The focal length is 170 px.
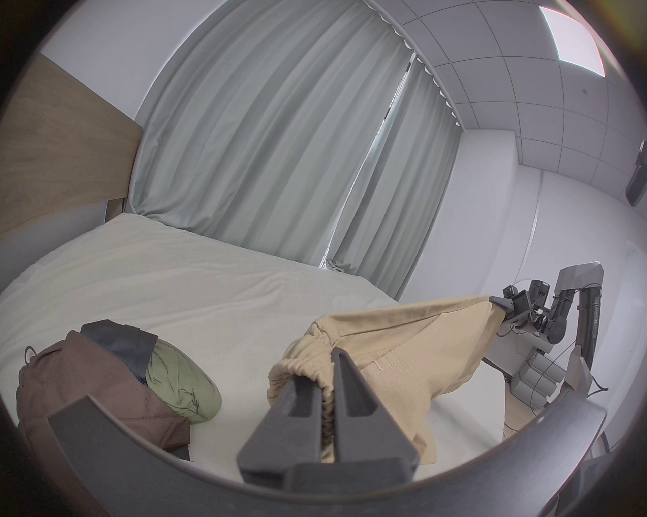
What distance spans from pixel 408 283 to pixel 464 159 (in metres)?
1.908

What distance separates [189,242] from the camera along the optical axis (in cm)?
74.2

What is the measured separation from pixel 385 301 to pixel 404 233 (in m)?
0.921

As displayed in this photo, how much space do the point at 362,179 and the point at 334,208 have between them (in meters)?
0.349

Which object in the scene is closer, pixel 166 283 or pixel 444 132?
pixel 166 283

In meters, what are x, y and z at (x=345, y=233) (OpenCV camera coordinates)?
(0.187, -0.217, 1.469)

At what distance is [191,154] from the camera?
742 mm

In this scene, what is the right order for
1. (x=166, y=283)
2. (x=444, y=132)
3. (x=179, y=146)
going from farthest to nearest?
(x=444, y=132)
(x=179, y=146)
(x=166, y=283)

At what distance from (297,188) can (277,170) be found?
17.7 centimetres

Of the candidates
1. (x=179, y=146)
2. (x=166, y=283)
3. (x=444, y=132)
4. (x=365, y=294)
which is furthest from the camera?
(x=444, y=132)

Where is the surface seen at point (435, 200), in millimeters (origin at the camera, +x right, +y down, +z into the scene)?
(1407, -729, 1896)

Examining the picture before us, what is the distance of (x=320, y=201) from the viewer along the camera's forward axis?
1246mm

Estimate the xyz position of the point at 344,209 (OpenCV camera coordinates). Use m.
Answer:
(0.170, -0.400, 1.378)

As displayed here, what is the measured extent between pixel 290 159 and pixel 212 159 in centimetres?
48.3

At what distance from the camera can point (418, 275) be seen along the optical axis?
2088 mm

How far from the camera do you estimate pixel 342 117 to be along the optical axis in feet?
3.527

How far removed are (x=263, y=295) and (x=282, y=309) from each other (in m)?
0.097

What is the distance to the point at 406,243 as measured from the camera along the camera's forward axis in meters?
1.865

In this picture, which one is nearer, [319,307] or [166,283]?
[166,283]

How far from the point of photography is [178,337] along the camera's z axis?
281 mm

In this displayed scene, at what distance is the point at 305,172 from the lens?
3.625 feet

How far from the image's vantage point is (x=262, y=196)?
1047mm

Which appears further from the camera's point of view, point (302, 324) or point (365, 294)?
point (365, 294)
